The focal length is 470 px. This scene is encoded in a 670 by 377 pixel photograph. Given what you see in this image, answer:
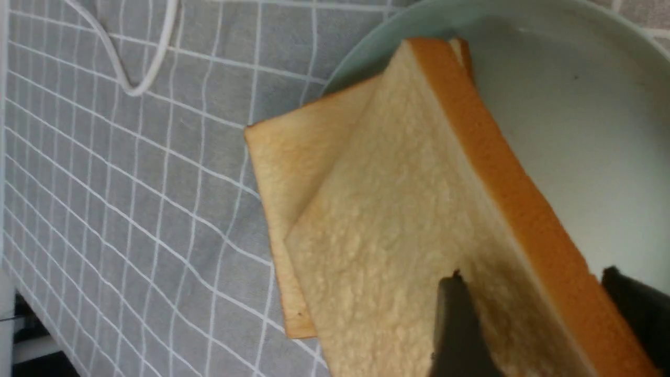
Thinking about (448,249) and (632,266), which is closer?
(448,249)

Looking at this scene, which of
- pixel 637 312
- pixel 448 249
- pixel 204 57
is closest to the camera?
pixel 637 312

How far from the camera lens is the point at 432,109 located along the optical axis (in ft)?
0.384

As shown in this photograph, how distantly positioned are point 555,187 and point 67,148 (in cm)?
52.5

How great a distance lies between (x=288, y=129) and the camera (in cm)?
22.0

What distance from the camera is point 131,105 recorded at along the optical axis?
0.430 meters

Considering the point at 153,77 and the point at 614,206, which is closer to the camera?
the point at 614,206

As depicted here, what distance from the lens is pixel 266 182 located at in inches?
9.06

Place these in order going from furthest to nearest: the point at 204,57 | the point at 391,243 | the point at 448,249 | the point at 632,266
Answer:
the point at 204,57 → the point at 632,266 → the point at 391,243 → the point at 448,249

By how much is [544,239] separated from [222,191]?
0.280 m

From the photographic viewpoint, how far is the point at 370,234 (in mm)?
144

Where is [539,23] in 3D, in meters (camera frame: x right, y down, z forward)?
(0.076, -0.068, 0.186)

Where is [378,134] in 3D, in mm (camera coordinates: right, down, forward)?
(10, -18, 137)

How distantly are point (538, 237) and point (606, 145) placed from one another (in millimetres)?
109

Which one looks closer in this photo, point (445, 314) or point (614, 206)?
point (445, 314)

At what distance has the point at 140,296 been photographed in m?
0.436

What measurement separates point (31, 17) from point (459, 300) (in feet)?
2.263

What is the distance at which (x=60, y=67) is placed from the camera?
53.5cm

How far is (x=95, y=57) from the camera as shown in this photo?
0.476 m

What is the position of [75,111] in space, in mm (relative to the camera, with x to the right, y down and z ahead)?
(-291, -92, 515)

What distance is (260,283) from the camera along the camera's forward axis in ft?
1.056

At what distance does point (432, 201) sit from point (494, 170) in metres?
0.019

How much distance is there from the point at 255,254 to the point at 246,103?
0.336ft
